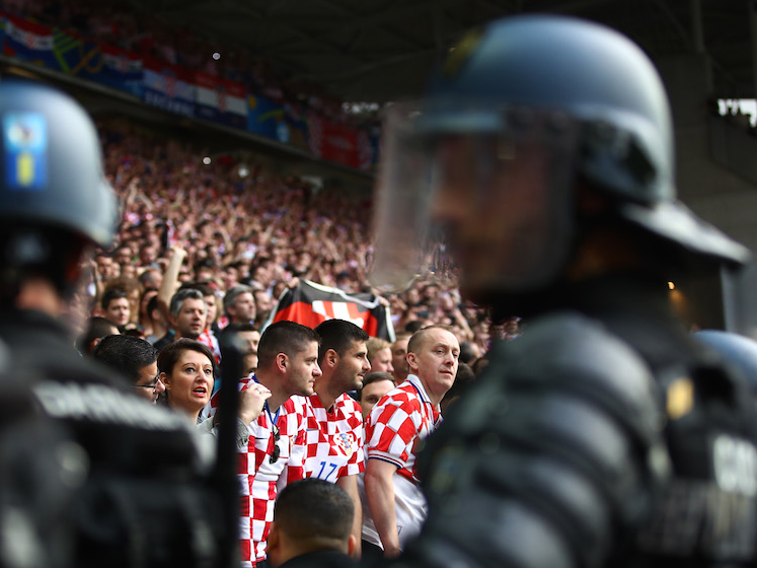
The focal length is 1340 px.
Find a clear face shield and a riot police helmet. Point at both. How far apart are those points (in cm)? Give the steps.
Clear face shield: pixel (474, 197), depth ≈ 154.5 cm
Riot police helmet: pixel (529, 155), depth ≈ 152.2 cm
Offset across the image ≈ 7.5 cm
Depth offset = 154.5 - 152.2 = 2.3 cm
Straight-line distance = sqrt(offset across the image^2 + depth offset^2) = sqrt(7.5^2 + 2.3^2) = 7.8 cm
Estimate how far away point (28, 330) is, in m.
1.51
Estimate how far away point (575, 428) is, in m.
1.42
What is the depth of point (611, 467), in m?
1.42
